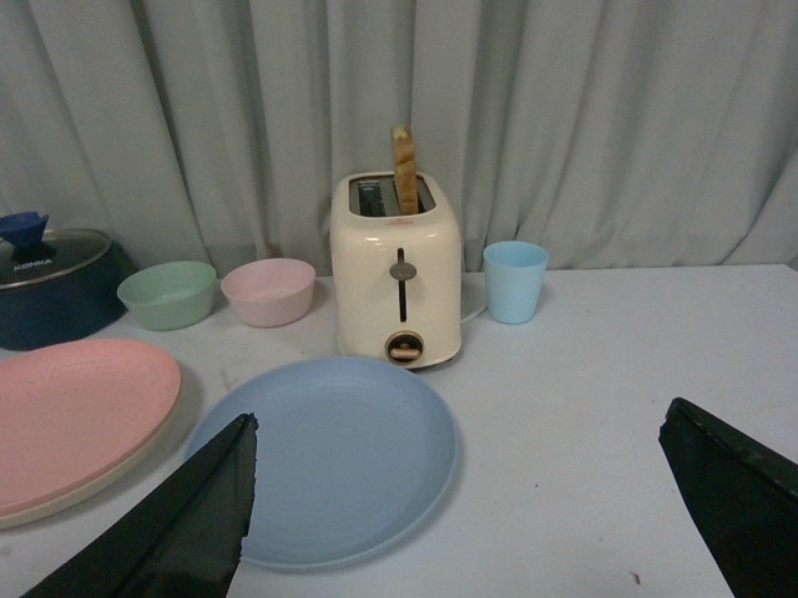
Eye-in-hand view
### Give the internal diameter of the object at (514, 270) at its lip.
About 6.9 cm

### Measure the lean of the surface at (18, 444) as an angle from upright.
About 89°

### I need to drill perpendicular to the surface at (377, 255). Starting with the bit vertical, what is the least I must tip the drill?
About 79°

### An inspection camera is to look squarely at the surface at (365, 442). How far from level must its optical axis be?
About 88°

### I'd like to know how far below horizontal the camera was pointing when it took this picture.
About 30°

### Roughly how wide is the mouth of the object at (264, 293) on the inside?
About 10.9 cm

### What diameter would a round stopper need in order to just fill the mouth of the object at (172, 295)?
About 10.5 cm

